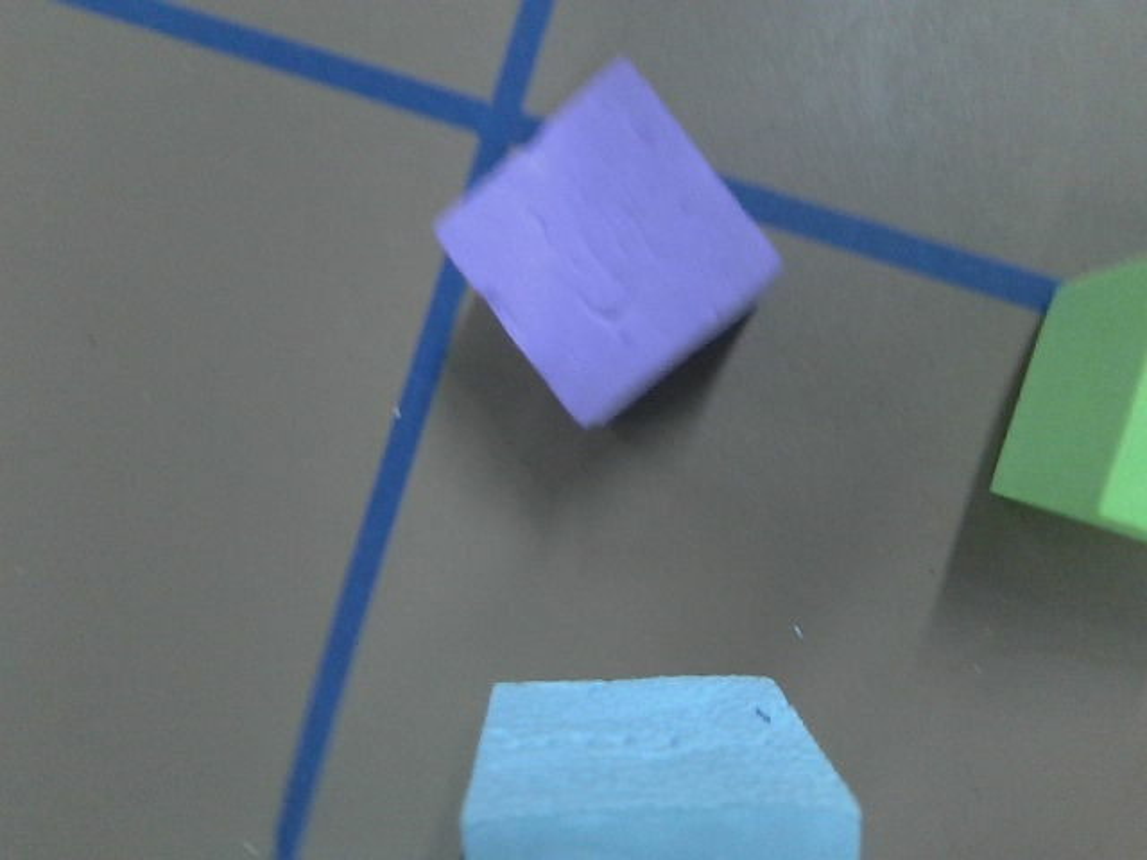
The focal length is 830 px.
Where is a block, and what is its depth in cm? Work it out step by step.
Pixel: (612, 251)
Edges: (501, 325), (708, 165)
Size in pixels = √((708 - 501)² + (325 - 165)²) = 262 px
Real size ≈ 6.2 cm
Depth = focal length × real size / size in pixels = 830 × 6.2 / 262 = 19.6 cm
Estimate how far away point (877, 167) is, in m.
0.239
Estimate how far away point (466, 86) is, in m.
0.252
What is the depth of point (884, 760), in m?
0.244
